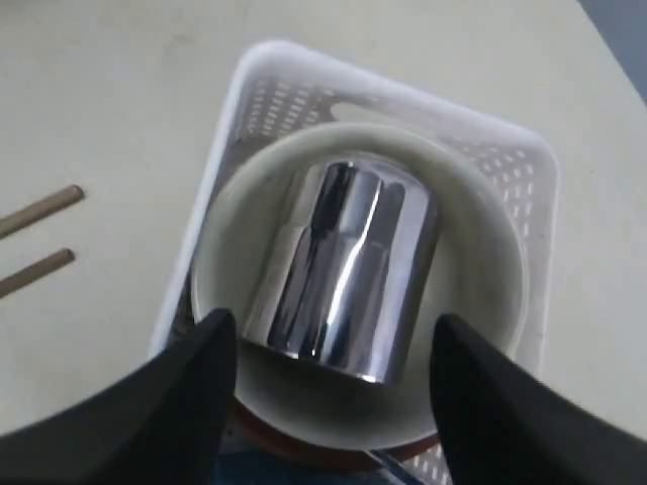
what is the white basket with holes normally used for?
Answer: holding and organizing items
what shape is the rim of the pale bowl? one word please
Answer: round
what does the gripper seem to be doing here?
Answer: it seems to be reaching over a basket of dishes to pick up or put down an item.
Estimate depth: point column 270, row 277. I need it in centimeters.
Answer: It's about 19.3 cm away.
